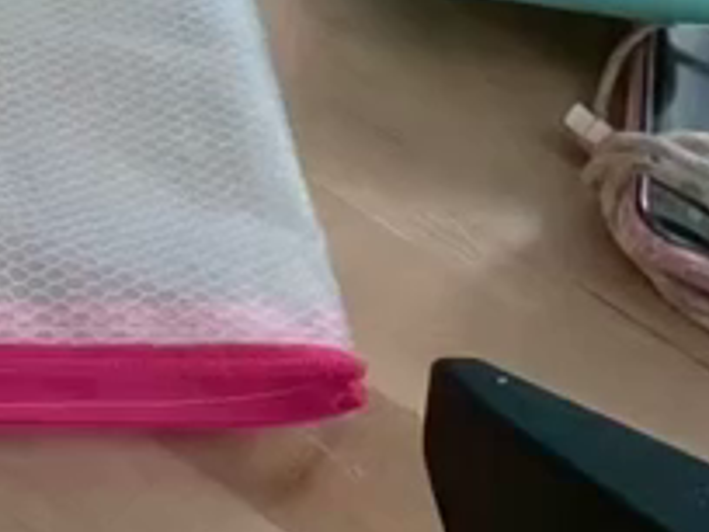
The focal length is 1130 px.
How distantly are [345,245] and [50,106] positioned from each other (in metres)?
0.09

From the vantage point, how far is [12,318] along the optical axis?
243mm

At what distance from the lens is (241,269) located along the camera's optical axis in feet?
0.90

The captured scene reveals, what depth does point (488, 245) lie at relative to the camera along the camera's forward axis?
31.4 cm

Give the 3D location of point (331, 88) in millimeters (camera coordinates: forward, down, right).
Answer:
(322, -50, -8)

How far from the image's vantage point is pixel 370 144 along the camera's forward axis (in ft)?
1.04

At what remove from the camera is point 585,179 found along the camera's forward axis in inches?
12.43

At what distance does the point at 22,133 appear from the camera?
0.908 ft

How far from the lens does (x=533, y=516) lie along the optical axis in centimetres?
9.2

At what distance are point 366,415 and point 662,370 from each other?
8.4cm

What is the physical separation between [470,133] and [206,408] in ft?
0.41

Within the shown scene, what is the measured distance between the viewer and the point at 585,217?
1.086 feet

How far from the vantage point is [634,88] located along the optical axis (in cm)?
34.1

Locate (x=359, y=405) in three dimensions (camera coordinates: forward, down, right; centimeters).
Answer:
(26.9, 3.2, 0.0)

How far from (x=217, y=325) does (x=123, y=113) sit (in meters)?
0.07

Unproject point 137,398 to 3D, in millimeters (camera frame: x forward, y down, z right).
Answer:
(247, 29, -49)
